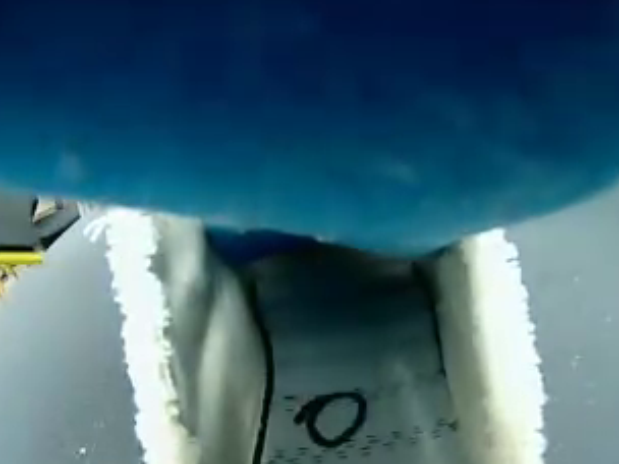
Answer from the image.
What's the depth to pixel [324, 395] in millimeters? 135
Is pixel [615, 228] set back farther from the camera than pixel [583, 285]? Answer yes or no. yes
Is pixel [37, 359] farther from the camera than pixel [119, 393]? Answer yes or no. yes
Between pixel [302, 432] and pixel [55, 432], which is at greater depth? pixel [55, 432]
I'd like to know the distance between pixel [583, 285] and pixel [37, 359]. (Unit: millimeters) 321
what is distance between pixel [615, 228] and pixel [55, 432]
(Unit: millimeters) 410
If you measured straight from pixel [119, 393] to pixel [302, 432] with a ruler, what would you get in millimeters? 94
